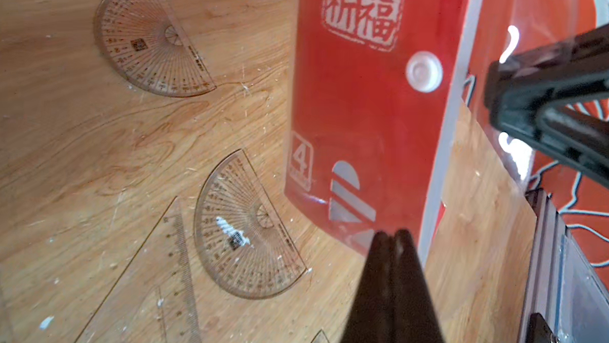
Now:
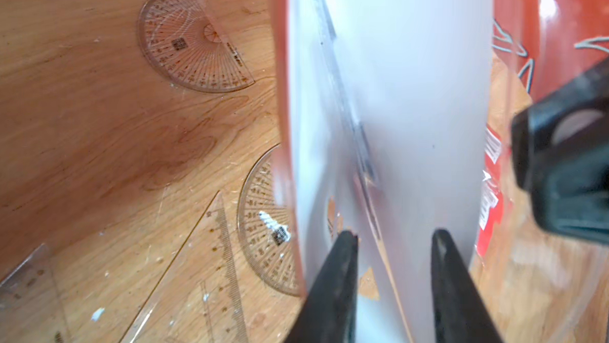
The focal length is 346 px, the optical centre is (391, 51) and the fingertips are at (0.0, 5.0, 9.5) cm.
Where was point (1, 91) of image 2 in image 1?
out of view
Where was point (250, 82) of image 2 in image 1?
[211, 87]
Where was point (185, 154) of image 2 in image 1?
[143, 159]
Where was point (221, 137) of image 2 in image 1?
[180, 142]
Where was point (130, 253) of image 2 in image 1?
[82, 260]
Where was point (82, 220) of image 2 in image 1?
[30, 226]
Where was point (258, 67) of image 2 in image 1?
[220, 72]
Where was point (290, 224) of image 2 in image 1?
[246, 229]
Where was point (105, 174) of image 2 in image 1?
[56, 178]
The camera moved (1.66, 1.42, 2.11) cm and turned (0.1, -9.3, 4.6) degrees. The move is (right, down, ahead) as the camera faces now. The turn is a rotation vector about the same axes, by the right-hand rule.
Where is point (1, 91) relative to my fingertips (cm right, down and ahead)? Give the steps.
In image 1: out of view, so can't triangulate
Estimated depth ≈ 18.8 cm
Right of the camera = (x - centre x) · depth / focal length = (1 - 391) · 18.8 / 346 = -21.2 cm
Down from the camera = (y - centre y) · depth / focal length = (91 - 51) · 18.8 / 346 = 2.2 cm
Offset = (right, down, depth) - fingertips = (-21.2, 2.2, 18.8) - (0.0, 5.0, 9.5) = (-21.2, -2.8, 9.3) cm
Between the fingers? no
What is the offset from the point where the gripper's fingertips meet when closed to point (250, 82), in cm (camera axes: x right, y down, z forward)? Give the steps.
In image 1: (211, 87)
Lens distortion: small
With the camera's turn undone = (211, 87) rotated by (-0.1, 9.3, -4.6) degrees = (280, 96)
Parallax in x = 280 - 250 = 30 px
Pixels from centre = 280 - 391 = -111 px
Depth = (focal length · move right - pixels from centre · move ahead) / parallax = (346 · 1.66 - (-111) · 2.11) / 30 = (574.36 - (-234.21)) / 30 = 808.57 / 30 = 27.0 cm
Right of the camera ≈ -11.0 cm
Down from the camera ≈ 2.2 cm
Offset = (right, down, depth) - fingertips = (-11.0, 2.2, 27.0) - (0.0, 5.0, 9.5) = (-11.0, -2.8, 17.5) cm
Between the fingers? no
